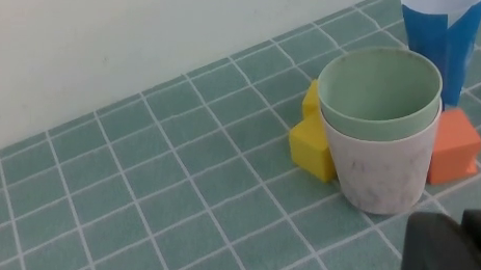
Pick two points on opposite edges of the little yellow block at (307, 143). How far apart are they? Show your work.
True size ≈ 4.6 cm
Endpoints: (302, 122), (317, 177)
Size in the image = √((317 − 302)² + (177 − 122)²) = 57 px
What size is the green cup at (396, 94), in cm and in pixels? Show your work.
True size ≈ 7.8 cm
Endpoints: (319, 94), (439, 94)
Size in the image = 439 − 319 = 120 px
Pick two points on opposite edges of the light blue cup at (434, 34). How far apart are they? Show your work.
True size ≈ 5.5 cm
Endpoints: (405, 26), (474, 45)
Size in the image = √((474 − 405)² + (45 − 26)²) = 72 px
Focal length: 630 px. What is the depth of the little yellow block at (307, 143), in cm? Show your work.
Depth = focal length × true size / size in the image = 630 × 4.6 / 57 = 50.8 cm
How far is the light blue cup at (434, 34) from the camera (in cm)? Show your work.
Depth = focal length × true size / size in the image = 630 × 5.5 / 72 = 48.1 cm
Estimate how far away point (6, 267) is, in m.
0.503
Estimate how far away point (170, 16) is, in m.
0.629
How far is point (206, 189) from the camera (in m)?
0.527
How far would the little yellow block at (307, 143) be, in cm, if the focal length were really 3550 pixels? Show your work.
Depth = focal length × true size / size in the image = 3550 × 4.6 / 57 = 286.5 cm
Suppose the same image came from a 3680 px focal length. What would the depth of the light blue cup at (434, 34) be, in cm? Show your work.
Depth = focal length × true size / size in the image = 3680 × 5.5 / 72 = 281.1 cm
